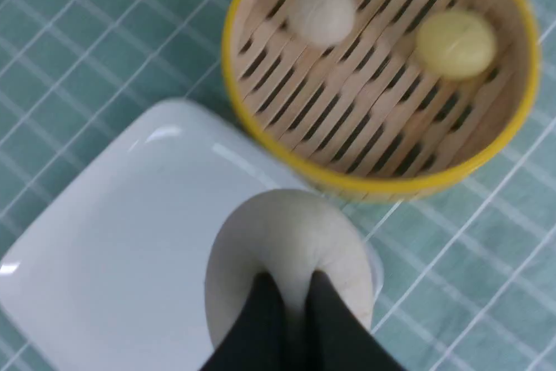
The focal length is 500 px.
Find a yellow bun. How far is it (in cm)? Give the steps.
Location: (455, 47)
Opposite edges: (416, 44), (496, 44)
Size in the image = 496 − 416 = 80 px
Real size ≈ 5.5 cm
Distance from the camera = focal length × real size / size in the image = 500 × 5.5 / 80 = 34.4 cm
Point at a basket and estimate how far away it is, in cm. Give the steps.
Location: (386, 130)
Opposite edges: (226, 85), (537, 85)
Size in the image = 537 − 226 = 311 px
Real size ≈ 21.5 cm
Distance from the camera = focal length × real size / size in the image = 500 × 21.5 / 311 = 34.6 cm
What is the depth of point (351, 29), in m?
0.372
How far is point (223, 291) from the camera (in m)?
0.128
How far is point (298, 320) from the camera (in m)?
0.100
